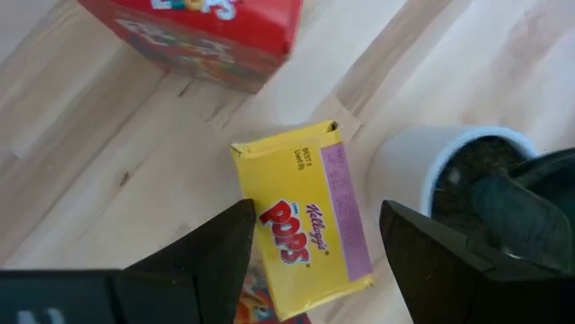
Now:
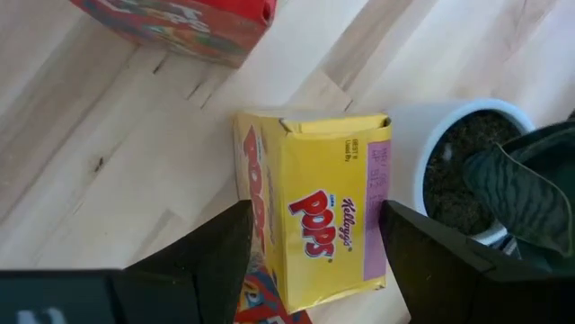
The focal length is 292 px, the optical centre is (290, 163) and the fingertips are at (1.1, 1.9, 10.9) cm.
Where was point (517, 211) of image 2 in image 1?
[522, 232]
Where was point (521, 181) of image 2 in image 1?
[524, 203]
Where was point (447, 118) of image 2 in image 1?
[453, 143]
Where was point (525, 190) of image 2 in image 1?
[528, 212]
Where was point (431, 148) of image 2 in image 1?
[438, 171]
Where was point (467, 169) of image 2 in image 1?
[475, 193]
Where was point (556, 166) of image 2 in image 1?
[560, 191]
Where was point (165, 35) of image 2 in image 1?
[194, 64]
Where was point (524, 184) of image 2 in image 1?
[527, 207]
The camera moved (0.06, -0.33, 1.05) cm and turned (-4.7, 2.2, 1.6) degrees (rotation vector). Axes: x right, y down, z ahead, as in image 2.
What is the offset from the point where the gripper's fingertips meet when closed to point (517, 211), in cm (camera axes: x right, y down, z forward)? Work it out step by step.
Same point in image 1: (522, 232)
Lens distortion: small
With the camera's turn undone = (522, 232) rotated by (4.7, -2.2, -1.6) degrees = (502, 200)
Shift in x = 502 - 517 = -15 px
Pixels from centre = 502 - 290 = 212 px
Depth = (focal length × move right - pixels from centre × move ahead) / shift = (292 × 0.06 - 212 × 1.05) / (-15) = (17.52 - 222.6) / (-15) = -205.08 / (-15) = 13.7 cm
Right of the camera ≈ 10.8 cm
Down from the camera ≈ 2.3 cm
Offset = (right, down, depth) - fingertips = (10.8, 2.3, 13.7) - (1.1, 1.9, 10.9) = (9.7, 0.4, 2.8) cm
Between the fingers? no
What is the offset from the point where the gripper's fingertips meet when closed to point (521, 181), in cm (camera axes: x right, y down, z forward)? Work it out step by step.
Same point in image 1: (524, 203)
Lens distortion: small
With the camera's turn undone = (524, 203) rotated by (4.7, -2.2, -1.6) degrees = (505, 172)
Shift in x = 505 - 521 = -16 px
Pixels from centre = 505 - 290 = 215 px
Depth = (focal length × move right - pixels from centre × move ahead) / shift = (292 × 0.06 - 215 × 1.05) / (-16) = (17.52 - 225.75) / (-16) = -208.23 / (-16) = 13.0 cm
Right of the camera = (x - centre x) × depth / focal length = (521 - 290) × 13.0 / 292 = 10.3 cm
Down from the camera = (y - centre y) × depth / focal length = (181 - 163) × 13.0 / 292 = 0.8 cm
Offset = (right, down, depth) - fingertips = (10.3, 0.8, 13.0) - (1.1, 1.9, 10.9) = (9.2, -1.1, 2.1) cm
Between the fingers? no
